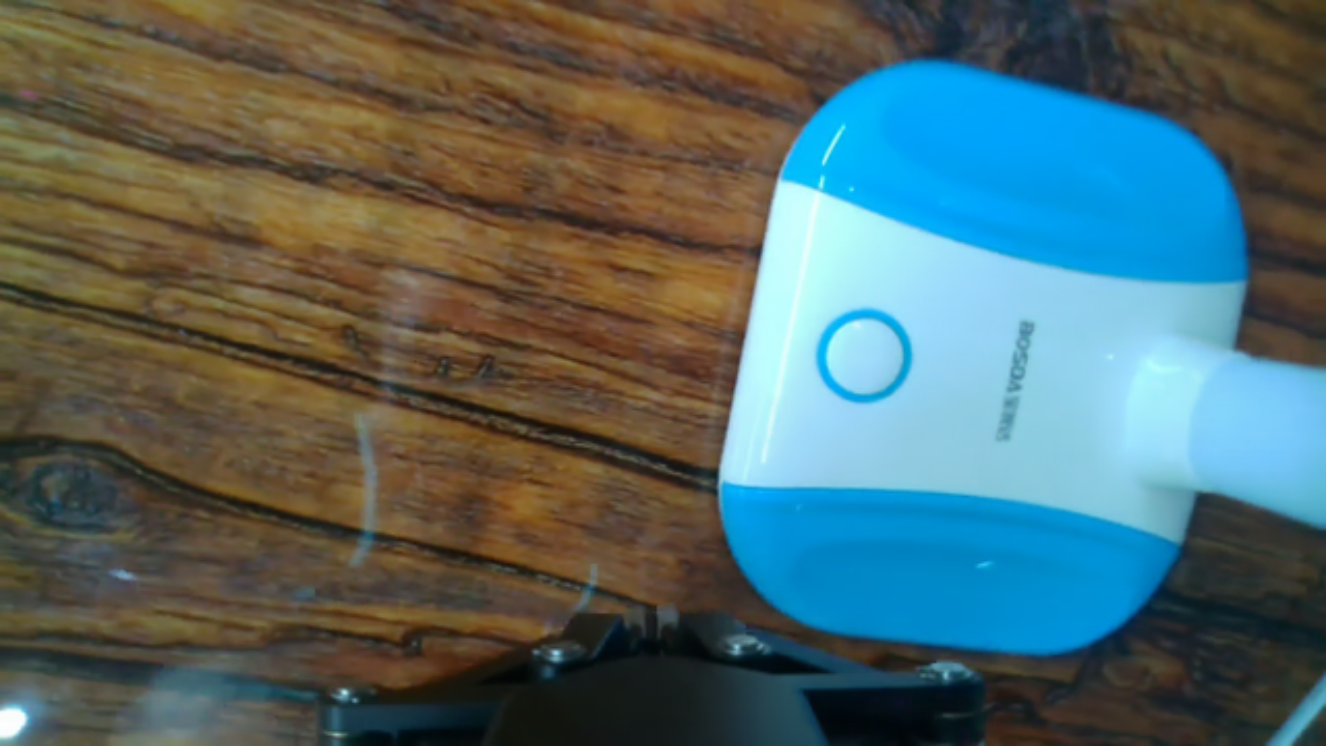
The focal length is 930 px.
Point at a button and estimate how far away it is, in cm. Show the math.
Pixel: (862, 342)
Endpoints: (819, 355), (910, 355)
Size in the image = 910 - 819 = 91 px
Actual size ≈ 2.6 cm
Distance = focal length · actual size / size in the image = 930 · 2.6 / 91 = 26.6 cm
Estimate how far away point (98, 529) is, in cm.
25.5
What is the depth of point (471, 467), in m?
0.275
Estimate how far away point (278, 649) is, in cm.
27.1
